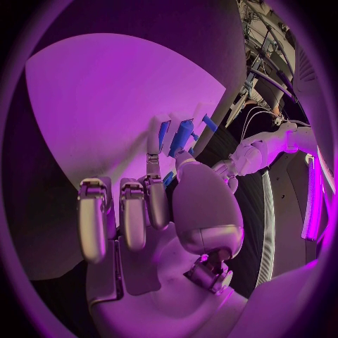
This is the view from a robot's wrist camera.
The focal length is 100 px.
Query: Find the distance between the block located at 180,139 and the camera.
Result: 14.5 centimeters
Query: Is pixel 169,148 nearer to the camera than pixel 116,168, or the other way round?
Result: pixel 116,168
Query: Please determine how far apart pixel 178,121 and pixel 116,168 are.
Result: 10.0 centimeters
